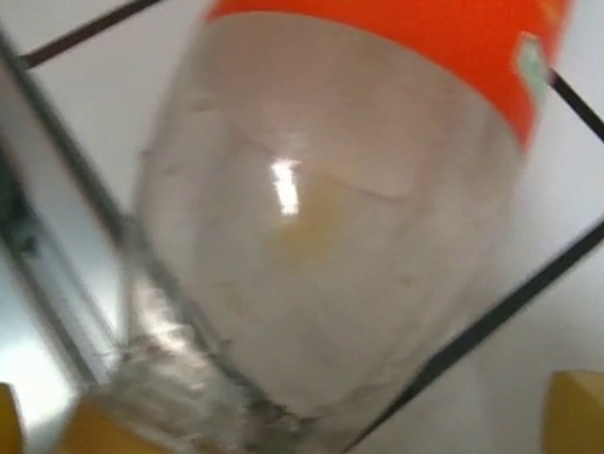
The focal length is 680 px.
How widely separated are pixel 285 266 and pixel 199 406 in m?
0.021

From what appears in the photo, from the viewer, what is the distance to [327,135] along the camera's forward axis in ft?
0.294

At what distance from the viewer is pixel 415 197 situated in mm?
91

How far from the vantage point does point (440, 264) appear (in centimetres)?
9.3

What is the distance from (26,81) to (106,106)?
0.018 m

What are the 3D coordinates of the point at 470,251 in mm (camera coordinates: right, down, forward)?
(23, 3, 97)

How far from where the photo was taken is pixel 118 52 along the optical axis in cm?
14.5

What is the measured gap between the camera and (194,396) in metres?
0.089

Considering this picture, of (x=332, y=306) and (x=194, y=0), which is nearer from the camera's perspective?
(x=332, y=306)

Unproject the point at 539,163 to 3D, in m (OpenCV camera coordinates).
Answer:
(0.051, -0.014, 0.150)

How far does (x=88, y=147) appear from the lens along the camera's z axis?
13.7 cm

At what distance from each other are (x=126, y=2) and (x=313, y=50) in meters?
0.078

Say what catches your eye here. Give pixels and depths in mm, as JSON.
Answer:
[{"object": "orange-label bottle", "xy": [402, 37], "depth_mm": 88}]

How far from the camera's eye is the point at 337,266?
0.088 metres

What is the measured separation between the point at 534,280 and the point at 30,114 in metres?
0.109

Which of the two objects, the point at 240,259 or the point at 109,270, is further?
the point at 109,270

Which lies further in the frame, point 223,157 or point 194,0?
point 194,0

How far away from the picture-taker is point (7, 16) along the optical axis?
144mm
